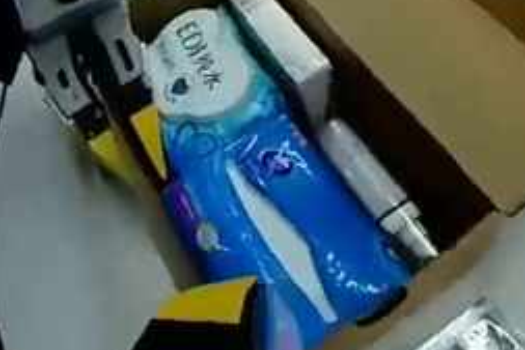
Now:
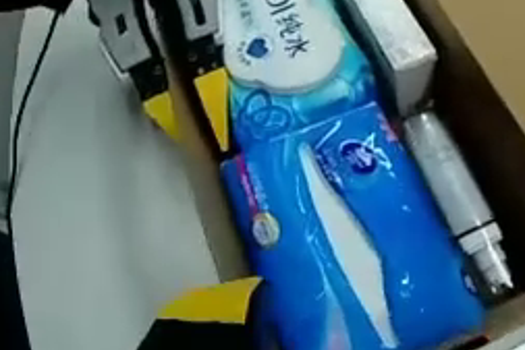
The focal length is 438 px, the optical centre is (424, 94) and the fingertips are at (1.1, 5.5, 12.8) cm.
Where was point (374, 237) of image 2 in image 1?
[300, 228]
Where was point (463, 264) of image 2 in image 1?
[385, 239]
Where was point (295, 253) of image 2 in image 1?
[235, 253]
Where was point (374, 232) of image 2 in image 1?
[300, 224]
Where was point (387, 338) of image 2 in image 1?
[326, 314]
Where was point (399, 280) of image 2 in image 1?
[327, 260]
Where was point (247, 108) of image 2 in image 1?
[179, 139]
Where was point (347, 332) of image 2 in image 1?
[292, 314]
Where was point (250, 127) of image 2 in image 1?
[182, 154]
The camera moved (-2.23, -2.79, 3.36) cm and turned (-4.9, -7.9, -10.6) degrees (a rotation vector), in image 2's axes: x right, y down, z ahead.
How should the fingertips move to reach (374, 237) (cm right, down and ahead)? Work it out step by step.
In image 1: (300, 228)
Lens distortion: significant, but it mostly cancels in the depth
Corrected for the turn = (300, 228) rotated by (4.9, 7.9, 10.6) degrees = (347, 166)
Disparity in y = 166 − 237 = -71 px
Pixels from centre = 166 − 94 = 72 px
Depth = (focal length × move down − pixels from centre × move ahead) ÷ disparity = (438 × (-2.79) − 72 × 3.36) ÷ (-71) = (-1222.02 − 241.92) ÷ (-71) = -1463.94 ÷ (-71) = 20.6 cm
Right of the camera ≈ -2.4 cm
Down from the camera ≈ 7.1 cm
Offset = (right, down, depth) − fingertips = (-2.4, 7.1, 20.6) − (1.1, 5.5, 12.8) = (-3.5, 1.6, 7.8) cm
Between the fingers? no
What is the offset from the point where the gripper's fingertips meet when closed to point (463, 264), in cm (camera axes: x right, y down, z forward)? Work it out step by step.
In image 1: (385, 239)
Lens distortion: small
Corrected for the turn = (385, 239) rotated by (4.9, 7.9, 10.6) degrees = (424, 194)
Disparity in y = 194 − 264 = -70 px
Pixels from centre = 194 − 94 = 100 px
Depth = (focal length × move down − pixels from centre × move ahead) ÷ disparity = (438 × (-2.79) − 100 × 3.36) ÷ (-70) = (-1222.02 − 336) ÷ (-70) = -1558.02 ÷ (-70) = 22.3 cm
Right of the camera ≈ 2.1 cm
Down from the camera ≈ 9.2 cm
Offset = (right, down, depth) − fingertips = (2.1, 9.2, 22.3) − (1.1, 5.5, 12.8) = (1.0, 3.7, 9.5) cm
Between the fingers? no
